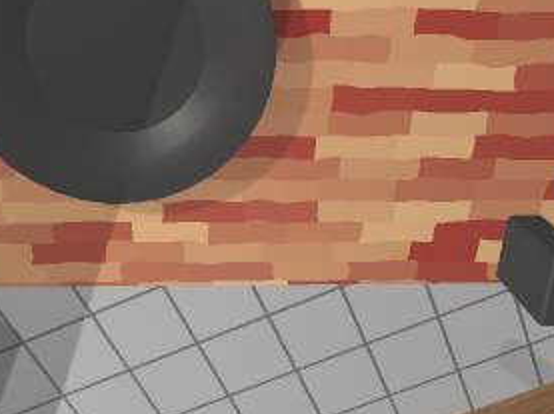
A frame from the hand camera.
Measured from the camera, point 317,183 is 0.290m away.
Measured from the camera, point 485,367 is 0.377m away.
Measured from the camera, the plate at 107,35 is 0.229m away.
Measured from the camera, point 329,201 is 0.297m away.
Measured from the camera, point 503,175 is 0.305m away.
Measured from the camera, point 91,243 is 0.288m away.
